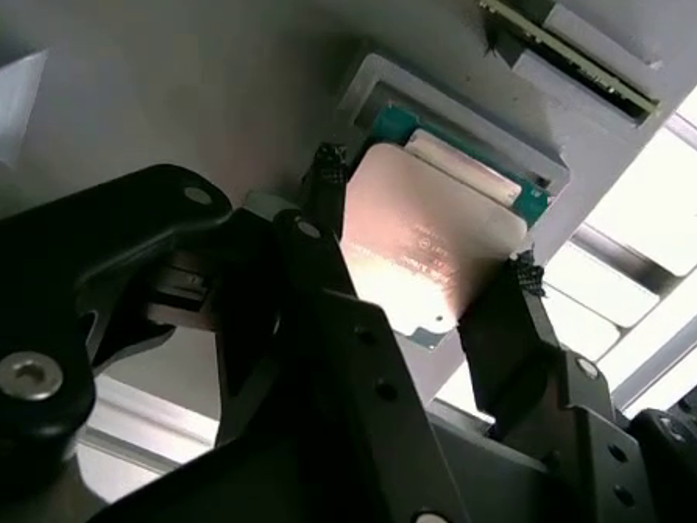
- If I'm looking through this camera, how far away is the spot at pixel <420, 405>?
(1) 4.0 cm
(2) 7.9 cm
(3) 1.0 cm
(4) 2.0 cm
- (2)
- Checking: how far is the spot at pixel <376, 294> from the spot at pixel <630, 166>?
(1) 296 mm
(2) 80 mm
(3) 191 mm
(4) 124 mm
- (2)
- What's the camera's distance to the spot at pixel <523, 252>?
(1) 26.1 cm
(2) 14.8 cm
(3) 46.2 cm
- (2)
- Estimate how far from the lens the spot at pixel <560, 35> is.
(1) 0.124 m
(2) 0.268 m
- (1)
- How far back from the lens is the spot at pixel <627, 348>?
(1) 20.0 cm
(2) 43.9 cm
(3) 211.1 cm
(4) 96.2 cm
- (1)
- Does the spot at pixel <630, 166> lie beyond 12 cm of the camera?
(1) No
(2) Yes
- (2)
